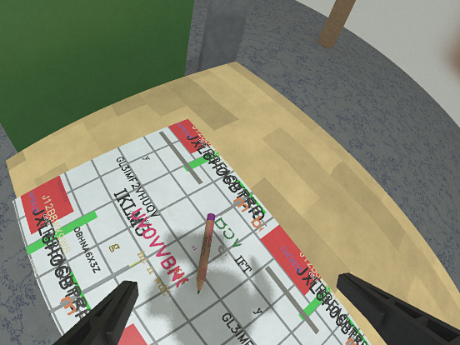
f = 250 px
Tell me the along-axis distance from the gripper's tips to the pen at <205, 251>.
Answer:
19.4 cm
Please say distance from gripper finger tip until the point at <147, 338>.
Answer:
20.9 cm
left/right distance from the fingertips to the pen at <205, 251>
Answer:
1.2 cm to the left
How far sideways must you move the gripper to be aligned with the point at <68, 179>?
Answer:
20.9 cm to the left
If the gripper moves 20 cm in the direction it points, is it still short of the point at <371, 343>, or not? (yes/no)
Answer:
no
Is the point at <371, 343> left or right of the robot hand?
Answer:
right
